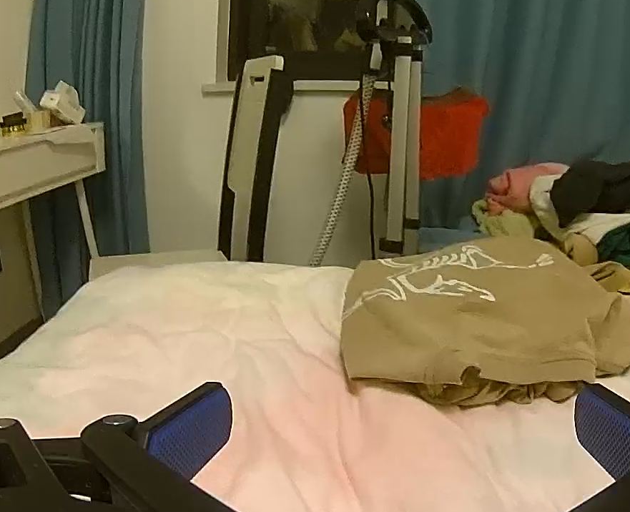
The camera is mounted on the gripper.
Prompt: Camera distance of the pale bed at <256, 334>? Report lengths in m.
Response: 0.49 m.

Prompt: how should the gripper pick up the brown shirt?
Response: pinch a fold of the fabric gently and lift slowly so it doesn't drag the bedding along.

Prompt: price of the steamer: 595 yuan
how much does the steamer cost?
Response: 595 yuan

Prompt: Which of the two, pixel <218, 83> or pixel <548, 355>, is further from the camera?
Response: Pixel <218, 83>.

Prompt: Pixel <178, 122> — depth? Report lengths in m.
Response: 1.73 m.

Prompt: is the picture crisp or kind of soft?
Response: it's a bit soft and grainy, with a warm indoor look.

Prompt: For pixel <159, 278> and pixel <292, 182>, whose distance to the camera is larger?
Response: Pixel <292, 182>.

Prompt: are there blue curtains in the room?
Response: yes, there are

